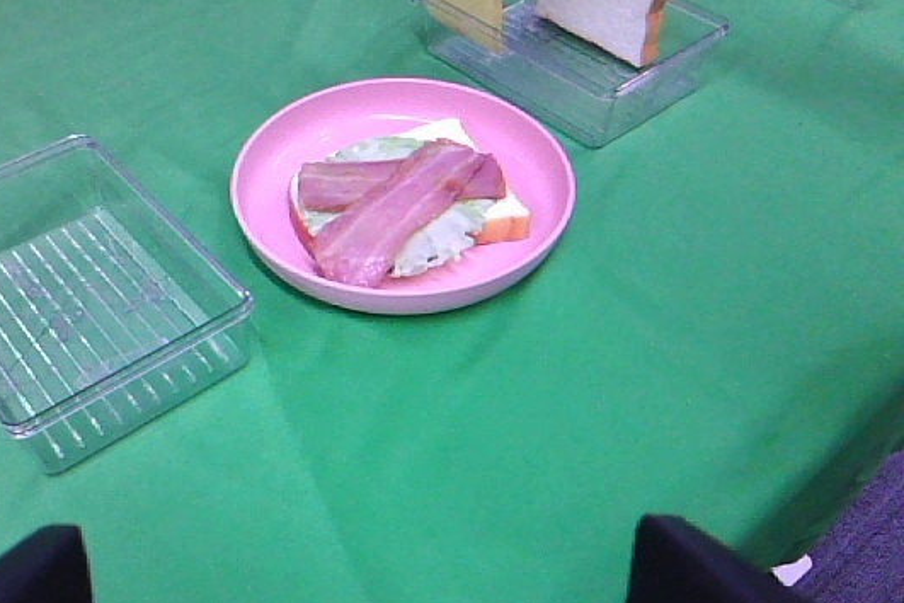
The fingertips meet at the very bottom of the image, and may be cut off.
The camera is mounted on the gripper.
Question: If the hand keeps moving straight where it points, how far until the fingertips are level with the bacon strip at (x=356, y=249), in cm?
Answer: Approx. 37.4 cm.

